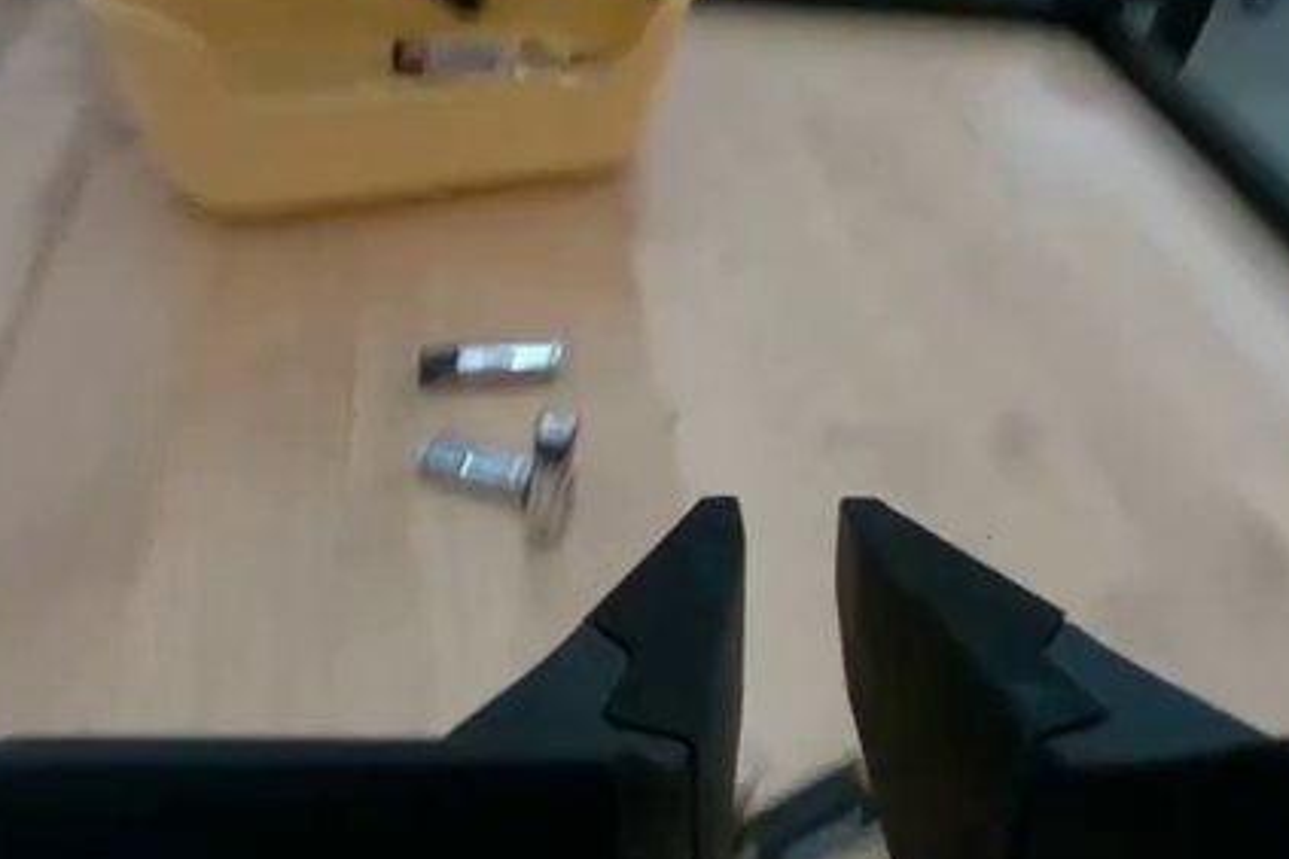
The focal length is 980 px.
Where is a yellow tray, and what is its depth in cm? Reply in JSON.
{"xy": [251, 7], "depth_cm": 39.1}
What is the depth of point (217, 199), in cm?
32.2
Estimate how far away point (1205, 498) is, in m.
0.312
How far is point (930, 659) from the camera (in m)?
0.075
